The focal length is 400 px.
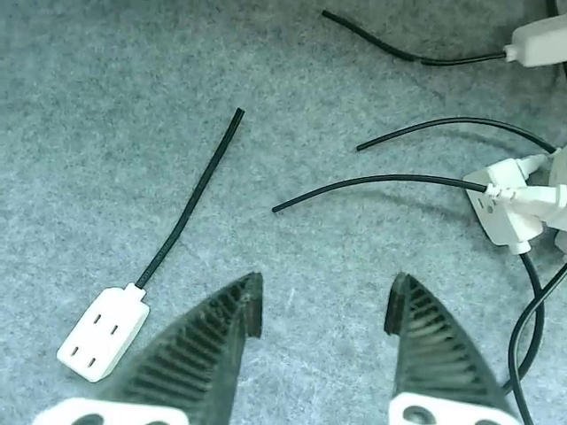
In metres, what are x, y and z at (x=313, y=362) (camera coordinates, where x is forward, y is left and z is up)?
(0.251, -0.012, -0.094)

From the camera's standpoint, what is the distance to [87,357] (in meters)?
0.234

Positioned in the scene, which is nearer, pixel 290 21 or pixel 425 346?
pixel 425 346

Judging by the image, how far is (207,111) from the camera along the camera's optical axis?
0.899ft

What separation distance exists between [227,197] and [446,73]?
174 mm

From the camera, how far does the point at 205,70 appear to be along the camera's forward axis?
0.278 meters

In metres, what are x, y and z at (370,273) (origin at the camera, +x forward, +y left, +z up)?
(0.259, -0.049, -0.039)

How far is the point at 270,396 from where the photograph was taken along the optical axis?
0.248 meters

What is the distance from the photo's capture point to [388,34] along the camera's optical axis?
0.929 ft

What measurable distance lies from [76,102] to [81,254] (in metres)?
0.104

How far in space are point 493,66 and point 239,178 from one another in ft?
0.631

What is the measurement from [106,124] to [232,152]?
0.287 feet

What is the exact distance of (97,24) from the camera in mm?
283

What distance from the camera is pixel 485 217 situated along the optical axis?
0.254m

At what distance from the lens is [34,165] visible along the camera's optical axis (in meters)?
0.267

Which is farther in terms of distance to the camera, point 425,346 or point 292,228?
point 292,228
